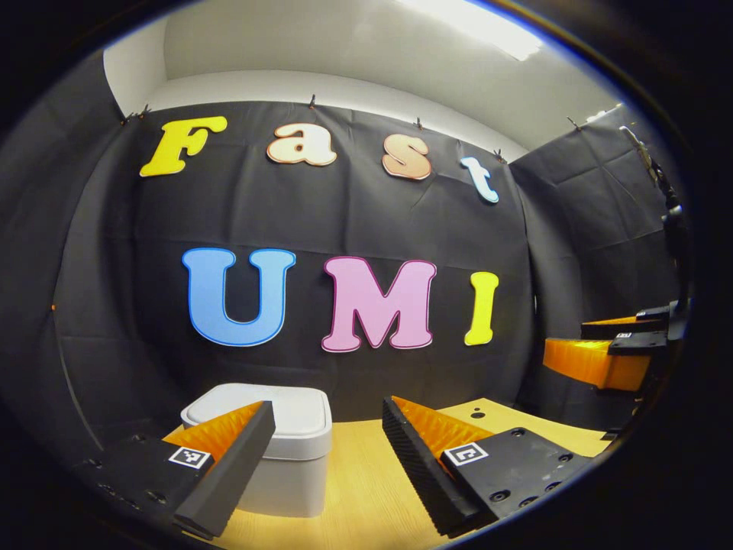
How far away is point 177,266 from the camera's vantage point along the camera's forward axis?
0.542 m

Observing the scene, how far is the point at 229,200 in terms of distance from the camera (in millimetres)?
595

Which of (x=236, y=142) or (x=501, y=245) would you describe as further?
(x=501, y=245)

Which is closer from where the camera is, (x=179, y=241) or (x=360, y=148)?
(x=179, y=241)

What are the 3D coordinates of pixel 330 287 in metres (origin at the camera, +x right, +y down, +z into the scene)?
(-0.099, 0.040, 0.678)

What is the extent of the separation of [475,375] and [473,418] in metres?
0.207

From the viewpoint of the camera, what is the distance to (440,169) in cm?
82.5

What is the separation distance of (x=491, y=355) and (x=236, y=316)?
3.074 ft

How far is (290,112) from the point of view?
0.675m

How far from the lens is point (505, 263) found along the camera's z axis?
2.893ft

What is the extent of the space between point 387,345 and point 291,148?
2.547ft

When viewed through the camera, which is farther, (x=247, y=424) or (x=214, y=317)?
(x=214, y=317)

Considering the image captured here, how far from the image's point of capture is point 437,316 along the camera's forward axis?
77.1 centimetres

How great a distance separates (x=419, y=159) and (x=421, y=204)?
22.7cm

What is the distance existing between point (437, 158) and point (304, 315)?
0.816m

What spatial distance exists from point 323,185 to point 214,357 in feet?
2.203

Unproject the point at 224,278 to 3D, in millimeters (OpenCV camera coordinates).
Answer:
(-386, 8, 584)

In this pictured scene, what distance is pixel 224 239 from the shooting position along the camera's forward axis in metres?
0.591

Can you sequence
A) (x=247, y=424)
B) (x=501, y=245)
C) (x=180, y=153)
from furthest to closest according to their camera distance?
(x=501, y=245) > (x=180, y=153) > (x=247, y=424)

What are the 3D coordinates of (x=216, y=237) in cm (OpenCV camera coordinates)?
(-41.6, -12.6, 58.2)

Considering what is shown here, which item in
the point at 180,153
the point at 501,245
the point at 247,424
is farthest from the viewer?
the point at 501,245

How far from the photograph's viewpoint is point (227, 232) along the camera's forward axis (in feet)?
1.947

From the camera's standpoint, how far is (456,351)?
79.4cm
